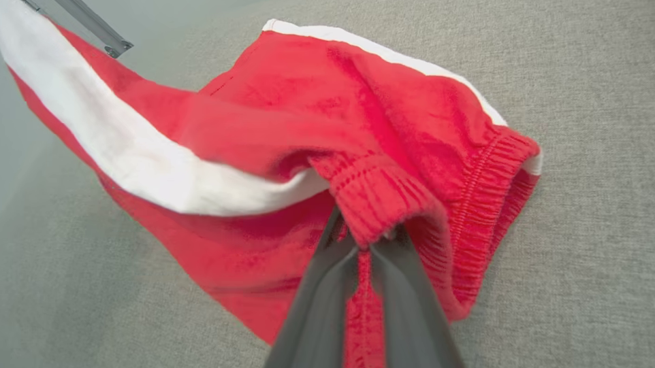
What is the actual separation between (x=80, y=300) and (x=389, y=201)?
0.33 meters

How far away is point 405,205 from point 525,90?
0.16 m

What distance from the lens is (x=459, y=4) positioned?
25.8cm

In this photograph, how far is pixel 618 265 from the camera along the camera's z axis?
0.451 ft

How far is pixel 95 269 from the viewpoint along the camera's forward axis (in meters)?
0.31

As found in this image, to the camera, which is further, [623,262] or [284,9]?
[284,9]

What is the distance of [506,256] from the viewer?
15.9 cm

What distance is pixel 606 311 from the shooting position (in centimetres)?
13.4

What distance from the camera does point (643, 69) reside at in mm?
168

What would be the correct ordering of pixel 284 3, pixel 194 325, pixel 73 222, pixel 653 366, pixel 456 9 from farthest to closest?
pixel 284 3, pixel 73 222, pixel 456 9, pixel 194 325, pixel 653 366

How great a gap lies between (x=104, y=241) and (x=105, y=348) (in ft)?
0.31

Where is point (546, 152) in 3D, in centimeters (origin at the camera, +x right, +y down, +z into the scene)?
(11.8, -1.7, 17.1)

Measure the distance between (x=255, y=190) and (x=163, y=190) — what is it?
0.05 metres

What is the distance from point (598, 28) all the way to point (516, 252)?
15.8cm

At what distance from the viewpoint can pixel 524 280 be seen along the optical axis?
152 millimetres

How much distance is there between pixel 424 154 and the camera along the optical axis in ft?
0.51

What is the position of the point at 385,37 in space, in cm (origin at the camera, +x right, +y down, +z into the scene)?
(4.8, -12.3, 27.2)

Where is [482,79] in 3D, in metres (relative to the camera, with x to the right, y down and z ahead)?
(0.101, -0.068, 0.210)

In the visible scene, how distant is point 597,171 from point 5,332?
0.52 meters

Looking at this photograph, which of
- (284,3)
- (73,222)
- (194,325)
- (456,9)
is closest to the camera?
(194,325)

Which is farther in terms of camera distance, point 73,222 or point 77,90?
point 73,222

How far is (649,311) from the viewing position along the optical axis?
12.7cm
